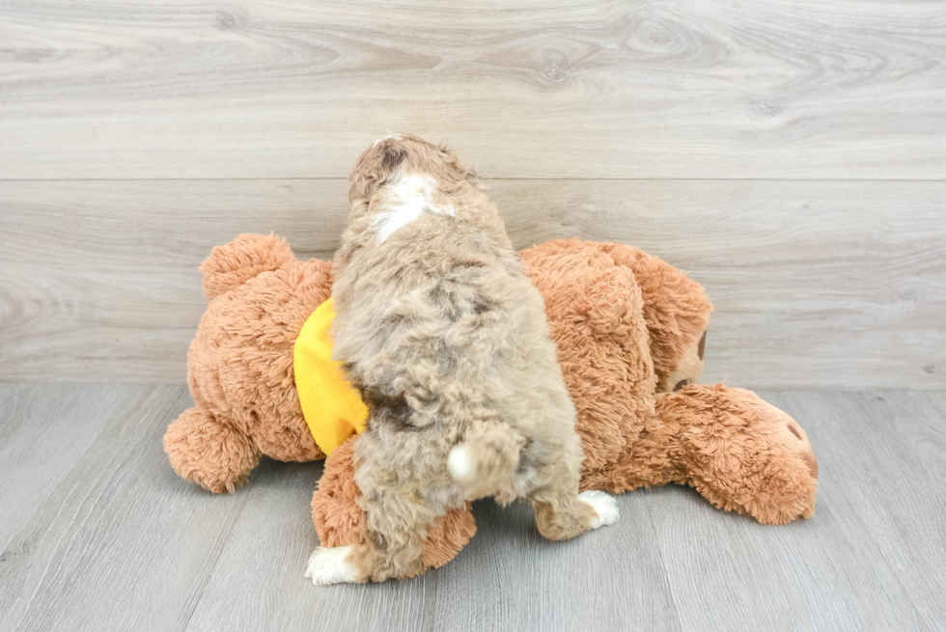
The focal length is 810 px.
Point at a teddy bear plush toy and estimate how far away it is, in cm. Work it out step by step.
Position in the image: (598, 360)
Opposite edges: (188, 370), (796, 423)
Size in the image = √((796 - 188)² + (423 - 370)²) = 610 px
Physical size ≈ 52.6 cm
Distance = focal length · physical size / size in the image = 810 · 52.6 / 610 = 69.8 cm
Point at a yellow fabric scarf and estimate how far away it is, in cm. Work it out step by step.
Position in the image: (325, 385)
Opposite edges: (312, 314), (337, 447)
Size in the image = √((337 - 312)² + (447 - 314)²) = 135 px
Physical size ≈ 11.1 cm
Distance = focal length · physical size / size in the image = 810 · 11.1 / 135 = 66.6 cm
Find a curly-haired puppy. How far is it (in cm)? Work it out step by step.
Position in the image: (445, 364)
Opposite edges: (410, 136), (422, 568)
Size in the image = √((422 - 410)² + (568 - 136)²) = 432 px
Physical size ≈ 31.4 cm
Distance = focal length · physical size / size in the image = 810 · 31.4 / 432 = 58.9 cm
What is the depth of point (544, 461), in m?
0.579
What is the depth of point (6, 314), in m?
0.866
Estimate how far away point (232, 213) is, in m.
0.802
